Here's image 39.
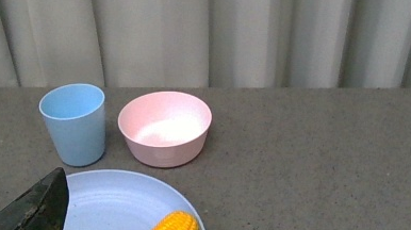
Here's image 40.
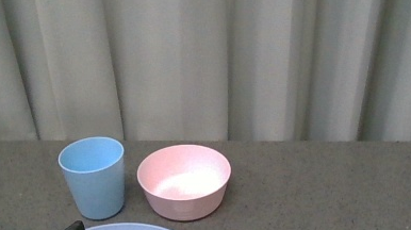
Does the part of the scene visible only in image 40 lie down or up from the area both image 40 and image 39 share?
Up.
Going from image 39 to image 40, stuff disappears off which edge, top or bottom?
Bottom.
